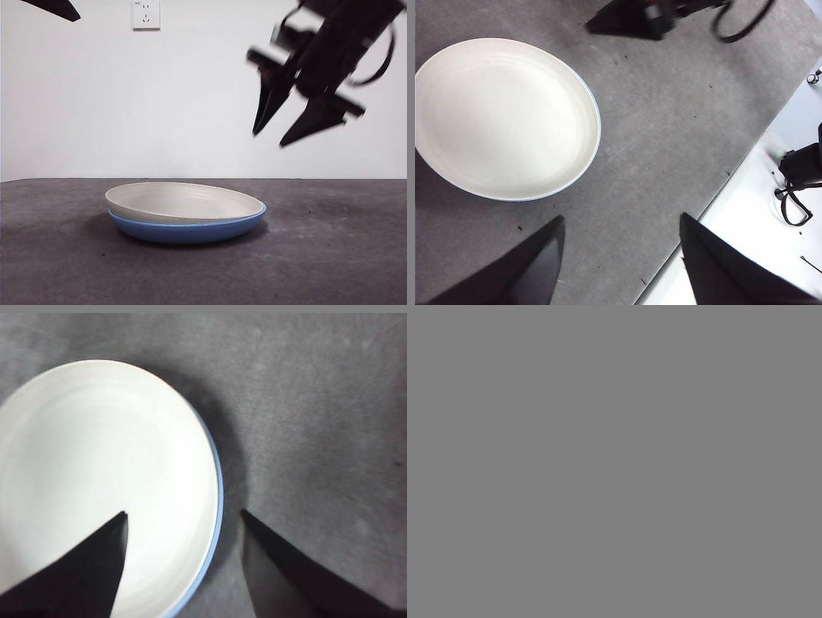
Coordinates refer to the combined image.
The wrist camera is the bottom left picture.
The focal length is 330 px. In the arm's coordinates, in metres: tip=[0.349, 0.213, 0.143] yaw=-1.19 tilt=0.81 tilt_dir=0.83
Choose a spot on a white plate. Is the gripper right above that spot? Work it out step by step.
White plate: pixel (92, 488)
Going straight down, the gripper lands at: (250, 537)
Error right in the picture ≈ -0.119 m
Error up in the picture ≈ 0.039 m
Picture right, in the arm's axes = (cos(yaw), sin(yaw)) = (cos(-1.19), sin(-1.19)) = (0.372, -0.928)
Picture up, in the arm's axes = (-sin(yaw), cos(yaw)) = (0.928, 0.372)
Move = error right × picture right + error up × picture up = -0.119 × (0.372, -0.928) + 0.039 × (0.928, 0.372) = (-0.008, 0.125) m
Target = tip + move = (0.349, 0.213) + (-0.008, 0.125) = (0.341, 0.338) m
Distance to move = √((-0.008)² + 0.125²) = 0.125 m
Lined up (within 0.02 m)? 0.125 ≥ 0.02, so no
